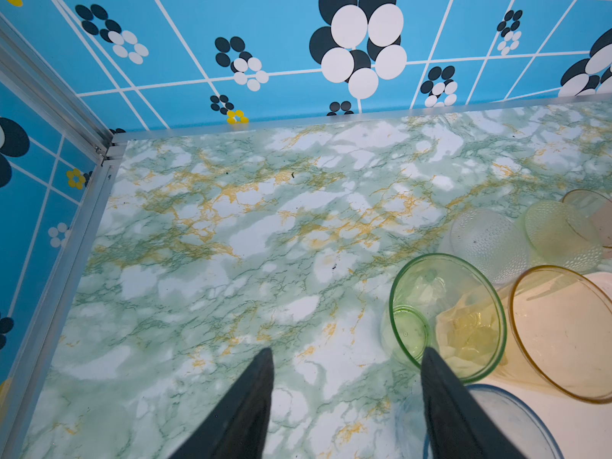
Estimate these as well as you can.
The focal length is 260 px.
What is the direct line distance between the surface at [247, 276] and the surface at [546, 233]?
0.35 metres
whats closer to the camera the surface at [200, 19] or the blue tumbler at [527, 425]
The blue tumbler at [527, 425]
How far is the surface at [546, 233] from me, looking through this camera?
0.24 metres
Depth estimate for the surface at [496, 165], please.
0.39 metres
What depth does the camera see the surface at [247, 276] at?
0.35 metres
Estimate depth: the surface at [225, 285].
0.35 metres
